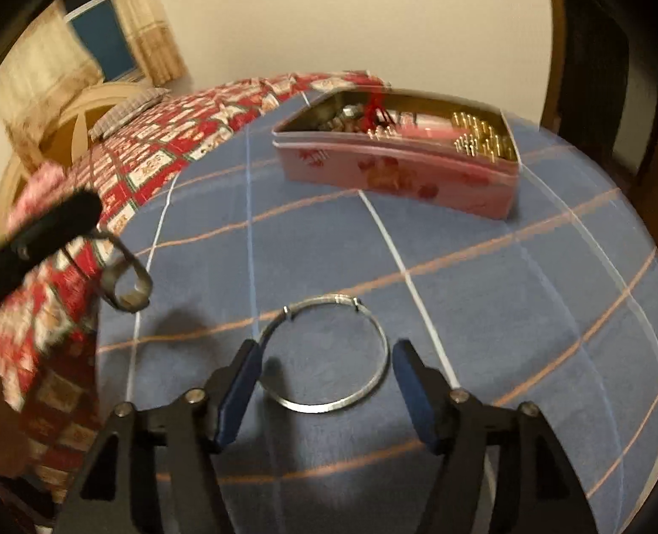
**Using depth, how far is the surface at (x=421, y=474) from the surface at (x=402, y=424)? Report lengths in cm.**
2.7

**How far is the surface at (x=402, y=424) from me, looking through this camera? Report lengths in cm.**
9.8

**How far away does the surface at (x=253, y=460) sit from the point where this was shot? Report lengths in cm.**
9.4

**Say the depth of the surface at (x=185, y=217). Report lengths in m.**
0.211

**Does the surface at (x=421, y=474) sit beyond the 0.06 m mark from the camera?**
Yes.

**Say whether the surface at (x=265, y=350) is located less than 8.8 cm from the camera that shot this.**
No.

